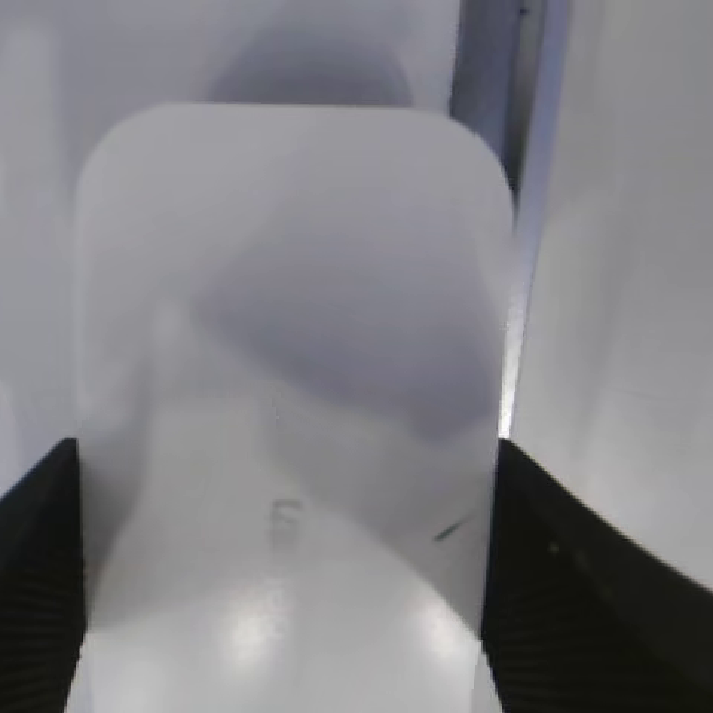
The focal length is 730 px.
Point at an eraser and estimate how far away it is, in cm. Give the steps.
Location: (293, 386)
Edges: (79, 408), (496, 408)
Size in the image = 496 - 79 = 417 px
Actual size: about 6.1 cm
Depth = focal length * actual size / size in the image = 730 * 6.1 / 417 = 10.7 cm
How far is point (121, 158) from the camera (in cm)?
10.4
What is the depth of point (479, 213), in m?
0.103
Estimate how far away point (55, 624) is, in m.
0.095
